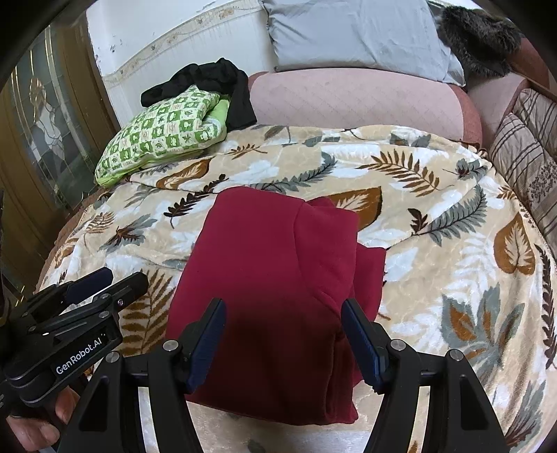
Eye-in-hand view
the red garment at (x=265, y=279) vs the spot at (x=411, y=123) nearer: red garment at (x=265, y=279)
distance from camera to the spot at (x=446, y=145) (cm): 38.8
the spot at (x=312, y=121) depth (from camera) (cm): 50.0
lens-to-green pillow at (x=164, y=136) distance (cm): 47.2
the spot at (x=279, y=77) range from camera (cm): 49.4
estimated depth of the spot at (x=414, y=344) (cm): 17.1
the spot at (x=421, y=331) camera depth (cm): 17.7
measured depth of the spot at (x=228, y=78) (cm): 49.9
